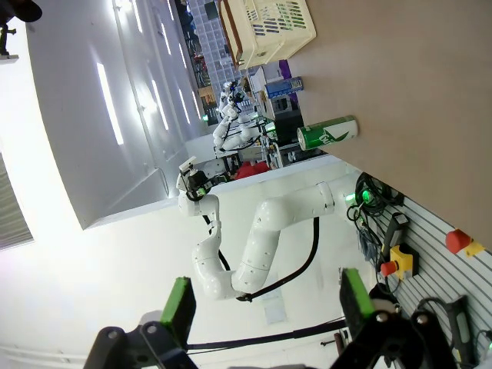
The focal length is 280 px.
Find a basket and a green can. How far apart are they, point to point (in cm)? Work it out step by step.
Basket: at (269, 22), depth ≈ 59.7 cm
Green can: at (328, 131), depth ≈ 57.2 cm
Gap across the image ≈ 31.2 cm
Depth gap = 59.7 − 57.2 = 2.5 cm
Total distance = √(gap across the image² + depth gap²) = √(31.2² + 2.5²) = 31.3 cm
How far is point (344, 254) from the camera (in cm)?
197.2
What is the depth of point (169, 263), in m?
1.963
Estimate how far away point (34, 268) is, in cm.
205.1
